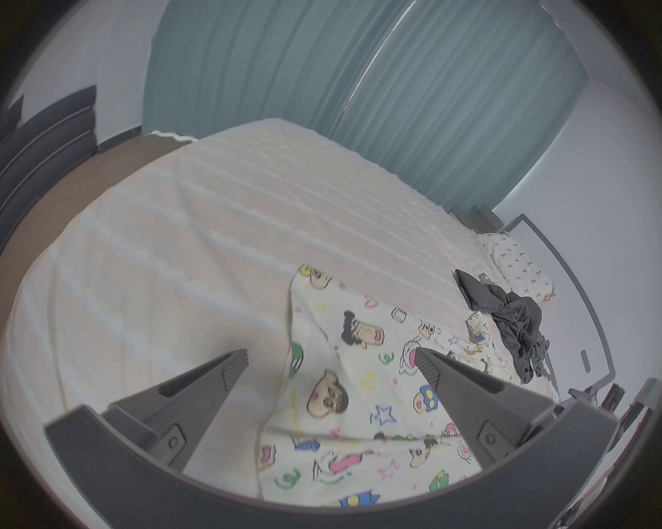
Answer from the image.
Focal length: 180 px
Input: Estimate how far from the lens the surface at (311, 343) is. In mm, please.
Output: Approx. 171 mm
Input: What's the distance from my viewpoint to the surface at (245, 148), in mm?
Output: Approx. 413 mm
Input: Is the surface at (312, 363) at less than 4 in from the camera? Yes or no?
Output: No
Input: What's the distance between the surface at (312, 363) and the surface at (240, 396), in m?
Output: Approx. 0.075 m
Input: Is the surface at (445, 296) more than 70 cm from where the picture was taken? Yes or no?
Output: No
